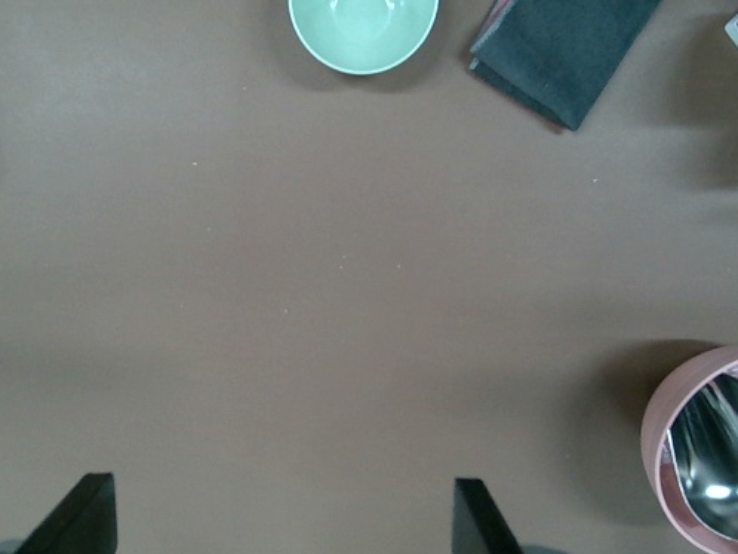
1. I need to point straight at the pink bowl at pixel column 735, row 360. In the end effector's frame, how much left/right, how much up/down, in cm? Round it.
34 to the right and 4 down
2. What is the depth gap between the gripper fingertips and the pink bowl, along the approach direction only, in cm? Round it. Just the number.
28
